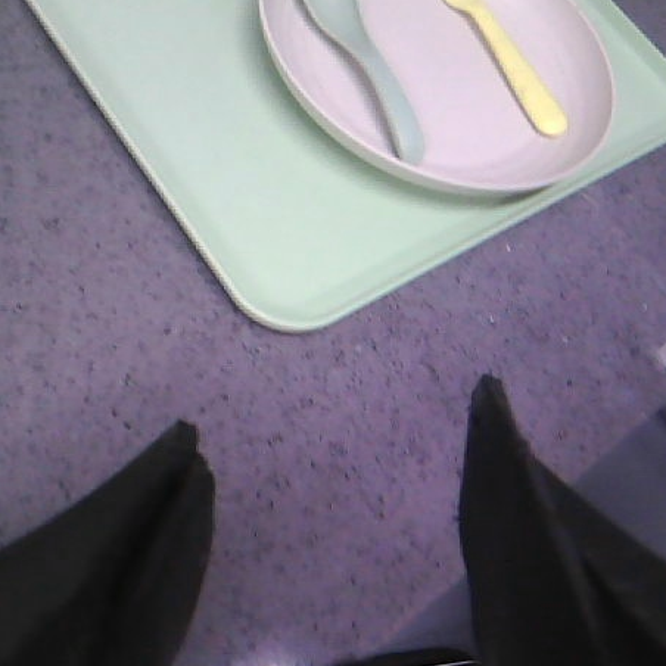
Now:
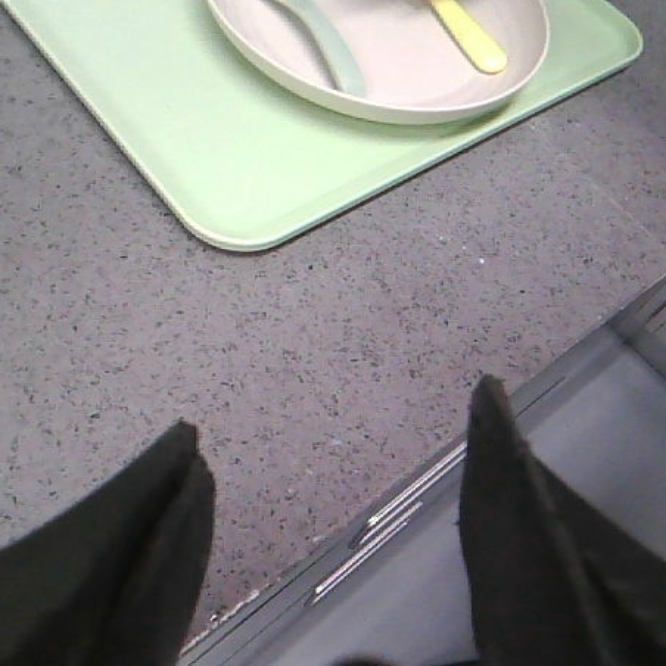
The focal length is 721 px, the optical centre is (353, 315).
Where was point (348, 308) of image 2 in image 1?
[396, 397]
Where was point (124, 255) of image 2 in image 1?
[167, 329]
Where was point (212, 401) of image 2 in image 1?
[256, 500]
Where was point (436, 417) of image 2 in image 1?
hidden
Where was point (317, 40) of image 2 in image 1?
[375, 91]
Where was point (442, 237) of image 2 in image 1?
[493, 319]
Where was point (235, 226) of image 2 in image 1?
[283, 300]
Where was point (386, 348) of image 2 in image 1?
[434, 443]
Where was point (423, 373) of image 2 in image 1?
hidden
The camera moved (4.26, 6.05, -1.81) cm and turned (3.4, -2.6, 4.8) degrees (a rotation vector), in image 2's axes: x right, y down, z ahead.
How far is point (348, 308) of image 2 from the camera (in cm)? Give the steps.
Same point in image 1: (396, 397)
Lens distortion: small
Without the rotation = (396, 397) rotated by (-3.4, 2.6, -4.8) degrees = (438, 436)
Disparity in y = 436 - 308 = 128 px
Pixels from centre = 436 - 315 = 121 px
Depth = (focal length · move down - pixels from centre · move ahead) / disparity = (721 · 6.05 - 121 · (-1.81)) / 128 = (4362.05 - (-219.01)) / 128 = 4581.06 / 128 = 35.8 cm
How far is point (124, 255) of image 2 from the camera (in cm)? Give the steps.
Same point in image 1: (167, 329)
Lens distortion: small
Without the rotation = (167, 329) rotated by (-3.4, 2.6, -4.8) degrees = (204, 386)
Disparity in y = 386 - 255 = 131 px
Pixels from centre = 386 - 315 = 71 px
Depth = (focal length · move down - pixels from centre · move ahead) / disparity = (721 · 6.05 - 71 · (-1.81)) / 131 = (4362.05 - (-128.51)) / 131 = 4490.56 / 131 = 34.3 cm
